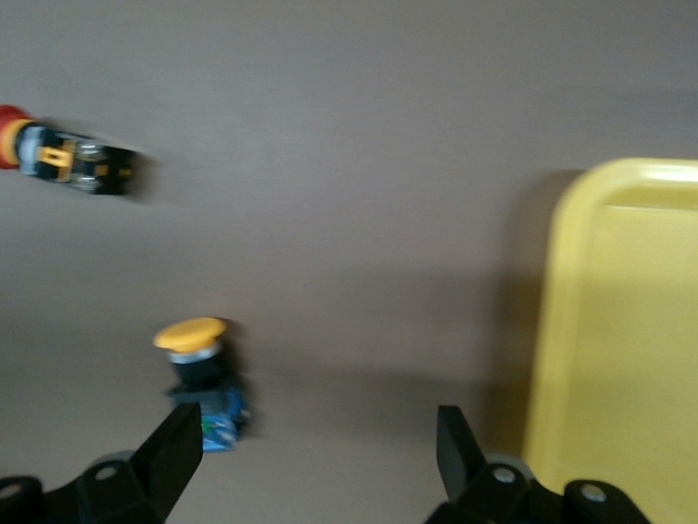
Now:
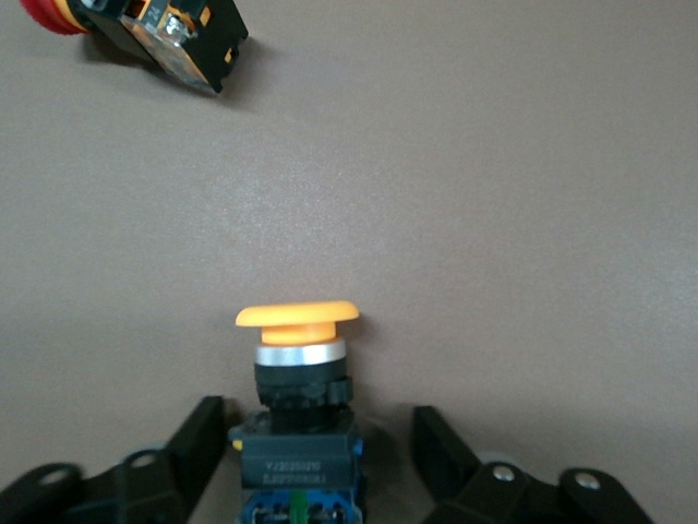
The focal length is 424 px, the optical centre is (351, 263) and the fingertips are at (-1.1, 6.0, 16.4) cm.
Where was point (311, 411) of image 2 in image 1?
[203, 380]
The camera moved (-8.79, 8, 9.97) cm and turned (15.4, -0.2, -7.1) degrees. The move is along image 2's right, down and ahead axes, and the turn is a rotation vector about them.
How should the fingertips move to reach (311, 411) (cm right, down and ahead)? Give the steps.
In image 1: (203, 380)
Lens distortion: small
With the camera's turn undone = (203, 380) rotated by (-15.4, 0.2, 7.1) degrees = (165, 493)
Disparity in x = 165 − 311 = -146 px
Pixels from centre = 165 − 351 = -186 px
Depth = (focal length × move right − pixels from centre × move ahead) ÷ disparity = (424 × (-8.79) − (-186) × 9.97) ÷ (-146) = (-3726.96 − (-1854.42)) ÷ (-146) = -1872.54 ÷ (-146) = 12.8 cm
Right of the camera = (x − centre x) × depth ÷ focal length = (311 − 351) × 12.8 ÷ 424 = -1.2 cm
Down from the camera = (y − centre y) × depth ÷ focal length = (411 − 263) × 12.8 ÷ 424 = 4.5 cm
Offset = (right, down, depth) − fingertips = (-1.2, 4.5, 12.8) − (-1.1, 6.0, 16.4) = (-0.1, -1.5, -3.6) cm
Between the fingers? no
